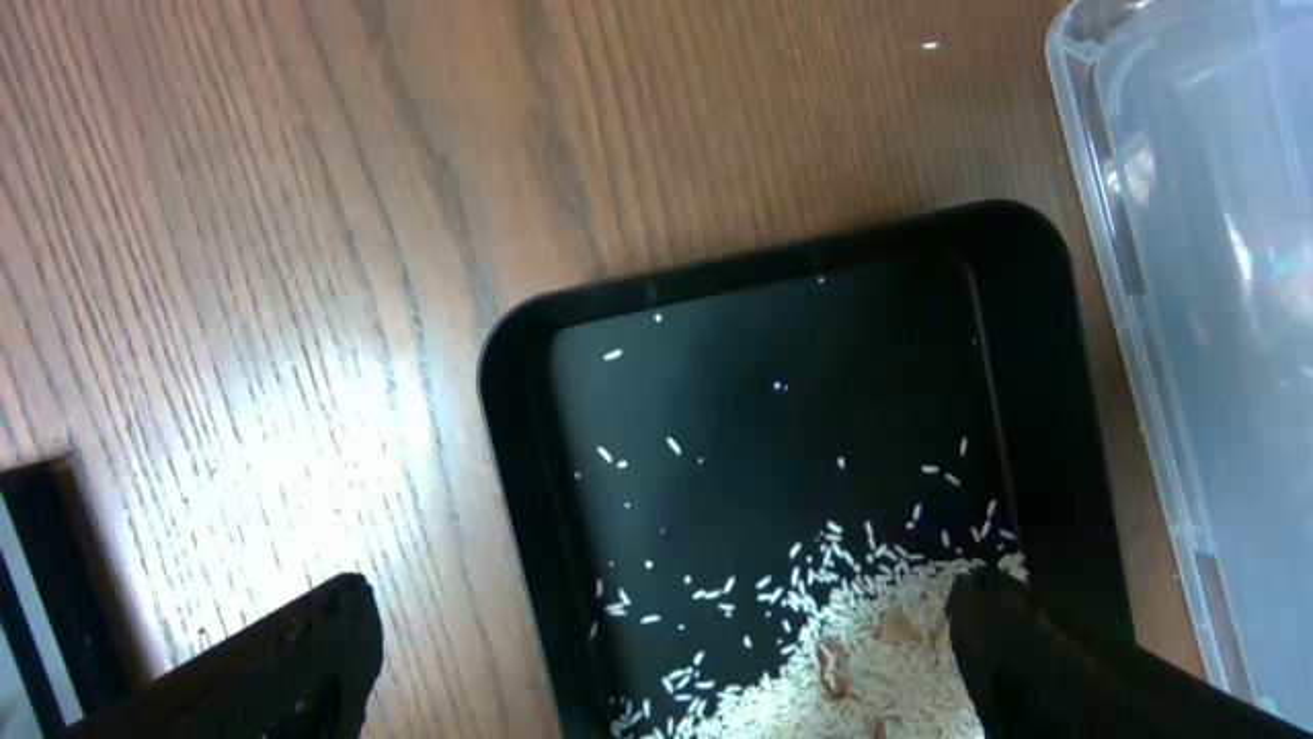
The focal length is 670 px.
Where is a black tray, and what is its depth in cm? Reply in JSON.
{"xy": [909, 319], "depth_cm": 24.5}
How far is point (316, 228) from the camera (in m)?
0.229
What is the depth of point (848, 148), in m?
0.244
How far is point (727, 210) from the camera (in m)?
0.241
